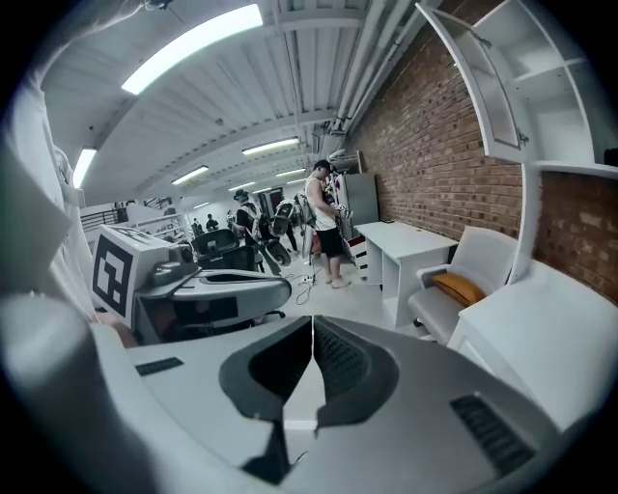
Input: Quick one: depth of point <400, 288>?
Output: 0.98 m
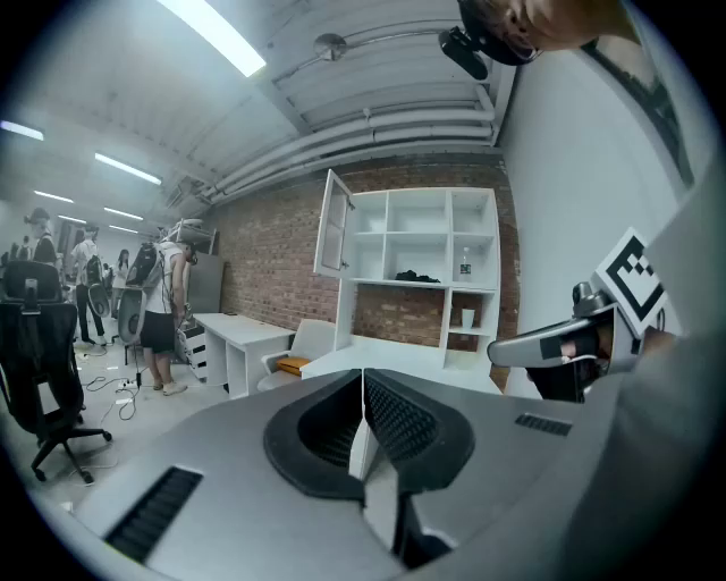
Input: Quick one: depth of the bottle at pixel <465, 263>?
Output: 0.99 m
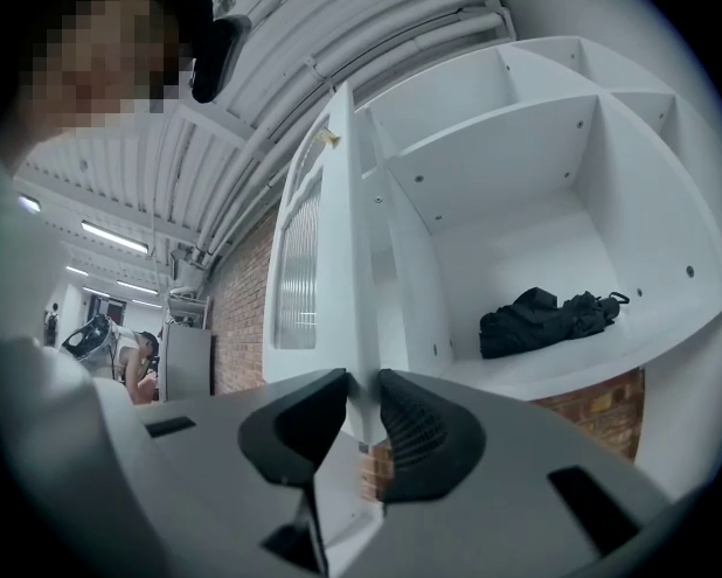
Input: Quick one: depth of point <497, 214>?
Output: 0.33 m
